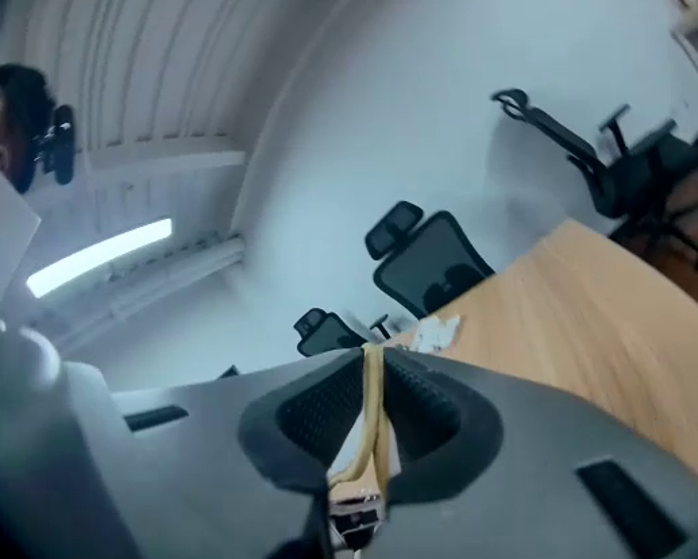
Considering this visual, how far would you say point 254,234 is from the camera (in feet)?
7.48

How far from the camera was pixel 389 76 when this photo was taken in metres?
0.92

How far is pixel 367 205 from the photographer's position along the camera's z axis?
1453 mm

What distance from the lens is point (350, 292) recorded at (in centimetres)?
194.3

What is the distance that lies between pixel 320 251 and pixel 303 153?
0.89 metres

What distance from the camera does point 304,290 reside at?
226.2 centimetres

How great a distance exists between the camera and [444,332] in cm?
52.0

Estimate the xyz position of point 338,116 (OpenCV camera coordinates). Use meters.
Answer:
(-0.108, -1.184, 1.219)

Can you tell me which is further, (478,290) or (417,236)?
(417,236)

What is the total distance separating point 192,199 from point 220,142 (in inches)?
27.38

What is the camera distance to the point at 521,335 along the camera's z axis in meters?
0.30

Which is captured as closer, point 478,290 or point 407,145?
point 478,290

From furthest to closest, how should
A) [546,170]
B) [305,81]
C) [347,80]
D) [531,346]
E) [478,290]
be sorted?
[305,81]
[347,80]
[546,170]
[478,290]
[531,346]

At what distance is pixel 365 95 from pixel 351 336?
1.96 metres

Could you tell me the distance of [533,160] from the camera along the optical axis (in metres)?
0.77

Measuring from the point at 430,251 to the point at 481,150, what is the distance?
2.391ft

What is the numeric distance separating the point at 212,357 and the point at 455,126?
3320mm

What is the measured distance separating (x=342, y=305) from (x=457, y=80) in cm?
207.1

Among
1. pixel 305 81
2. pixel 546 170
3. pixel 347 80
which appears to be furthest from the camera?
pixel 305 81

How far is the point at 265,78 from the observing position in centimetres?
121.1

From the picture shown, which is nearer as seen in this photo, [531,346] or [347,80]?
[531,346]

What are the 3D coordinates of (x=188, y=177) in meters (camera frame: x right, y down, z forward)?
(-1.637, -0.950, 1.621)

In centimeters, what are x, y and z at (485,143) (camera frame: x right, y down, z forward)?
(79.6, -78.8, 87.5)
